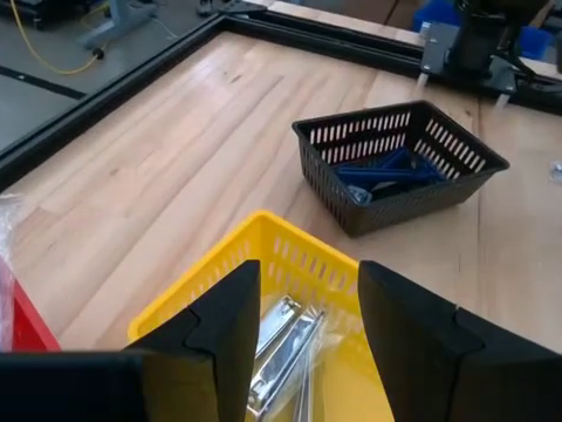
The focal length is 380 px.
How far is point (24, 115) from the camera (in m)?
1.822
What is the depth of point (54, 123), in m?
0.356
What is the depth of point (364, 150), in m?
0.377
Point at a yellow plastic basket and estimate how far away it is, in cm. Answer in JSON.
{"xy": [309, 271], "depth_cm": 24.3}
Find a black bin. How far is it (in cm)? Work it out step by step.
Location: (356, 136)
Edge pixels: (308, 182), (483, 144)
Size in the image = sqrt((483 - 308)**2 + (182 - 144)**2) = 179 px
True size ~ 15.9 cm
Depth = focal length * true size / size in the image = 380 * 15.9 / 179 = 33.8 cm
